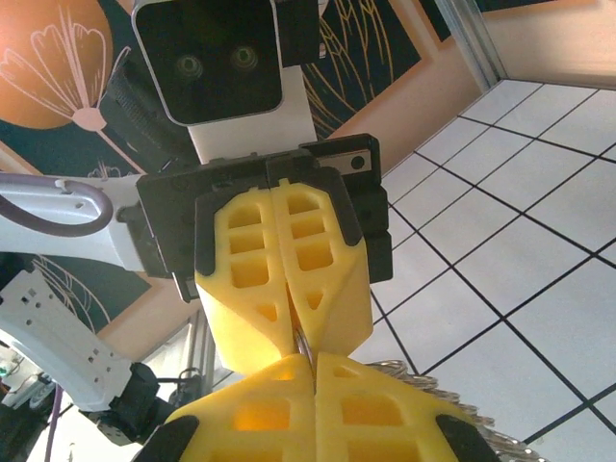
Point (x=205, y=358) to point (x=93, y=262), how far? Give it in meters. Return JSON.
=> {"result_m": 0.306}
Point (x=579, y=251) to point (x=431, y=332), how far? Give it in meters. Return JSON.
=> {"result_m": 0.162}
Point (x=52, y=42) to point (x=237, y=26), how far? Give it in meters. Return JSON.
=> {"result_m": 0.653}
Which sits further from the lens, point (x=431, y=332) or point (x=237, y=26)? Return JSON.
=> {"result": "point (x=431, y=332)"}
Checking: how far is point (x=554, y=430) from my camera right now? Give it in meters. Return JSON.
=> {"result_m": 0.278}
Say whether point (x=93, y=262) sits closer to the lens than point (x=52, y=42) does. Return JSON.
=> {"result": false}
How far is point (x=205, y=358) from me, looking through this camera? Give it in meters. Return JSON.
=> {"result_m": 0.674}
